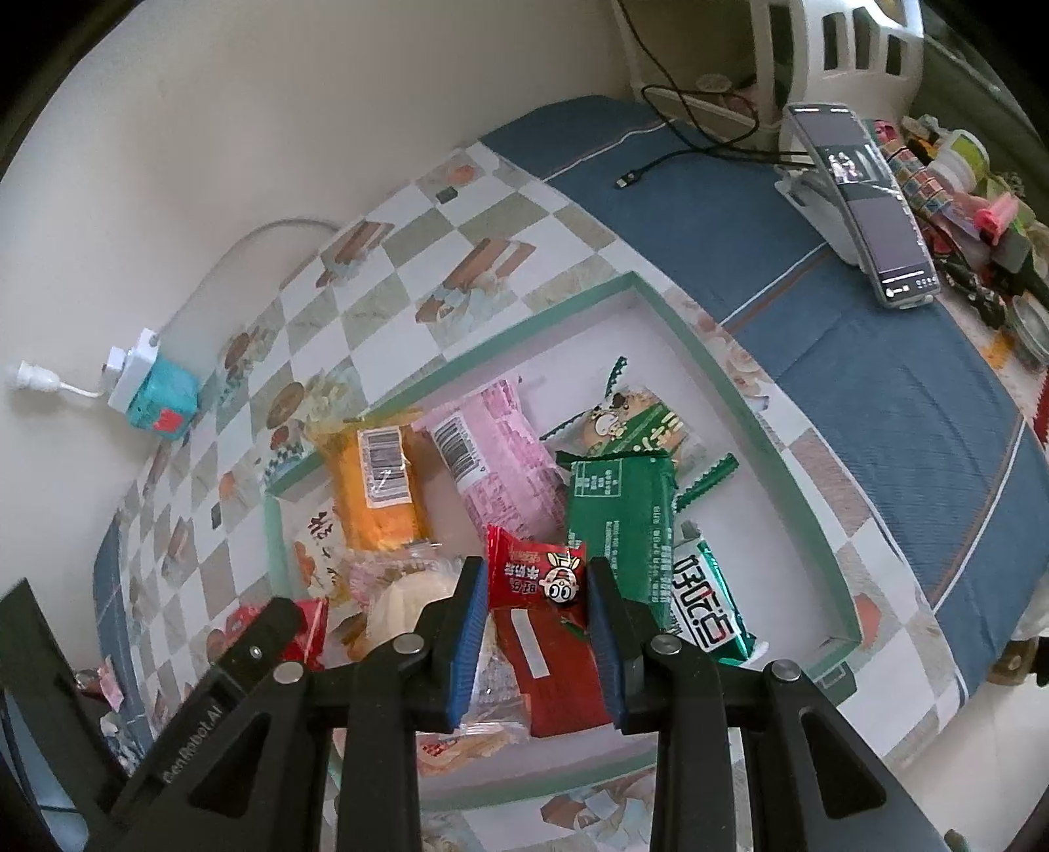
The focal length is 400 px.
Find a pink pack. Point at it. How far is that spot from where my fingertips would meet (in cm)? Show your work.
Where the fingertips would meet: at (534, 572), depth ≈ 12.9 cm
Pink pack: at (508, 477), depth ≈ 18.3 cm
Forward = object depth − fingertip depth = 18.3 − 12.9 = 5.4 cm
Right of the fingertips ≈ -1.2 cm
Down from the fingertips ≈ -2.9 cm
Total distance = √(forward² + right² + down²) = √(5.4² + (-1.2)² + (-2.9)²) = 6.2 cm
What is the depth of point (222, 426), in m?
0.344
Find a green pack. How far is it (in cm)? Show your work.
Pixel: (621, 495)
Edges: (568, 541), (672, 539)
Apparent size = √((672 − 568)² + (541 − 539)²) = 104 px
Physical size ≈ 4.0 cm
Distance from the camera = focal length × physical size ÷ apparent size = 400 × 4.0 ÷ 104 = 15.4 cm
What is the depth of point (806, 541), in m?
0.156
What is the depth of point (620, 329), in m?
0.229
